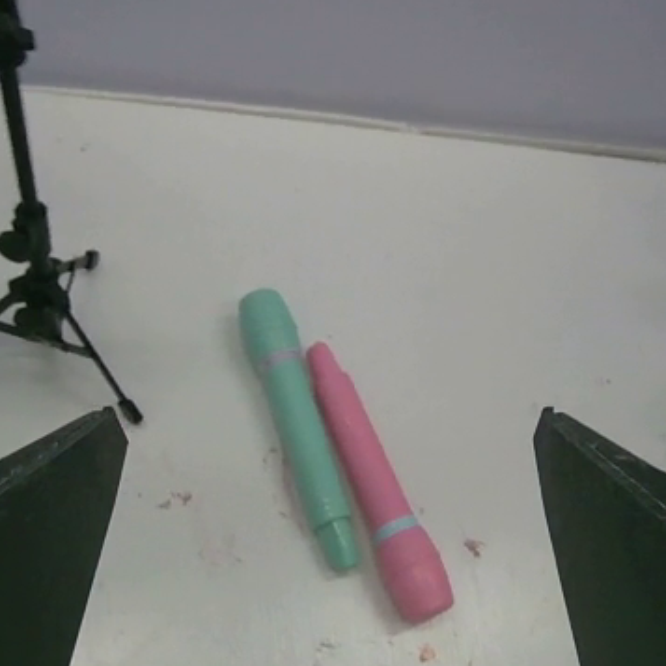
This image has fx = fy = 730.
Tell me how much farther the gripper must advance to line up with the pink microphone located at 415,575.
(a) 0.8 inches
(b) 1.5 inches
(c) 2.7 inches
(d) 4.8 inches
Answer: d
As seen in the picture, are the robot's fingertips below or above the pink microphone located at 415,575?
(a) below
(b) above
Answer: b
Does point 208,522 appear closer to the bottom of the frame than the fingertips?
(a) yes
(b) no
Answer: a
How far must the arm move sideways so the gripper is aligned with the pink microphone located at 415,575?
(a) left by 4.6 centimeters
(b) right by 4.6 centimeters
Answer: b
